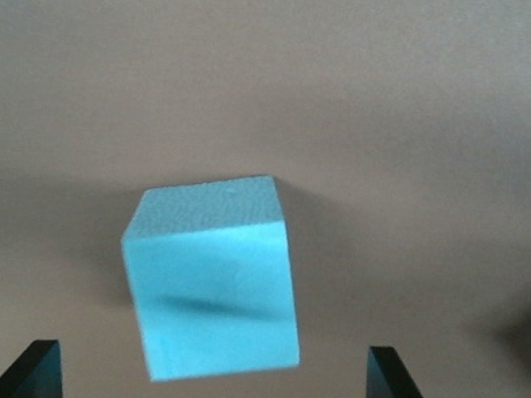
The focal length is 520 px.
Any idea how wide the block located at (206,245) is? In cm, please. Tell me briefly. 5.8 centimetres or so.
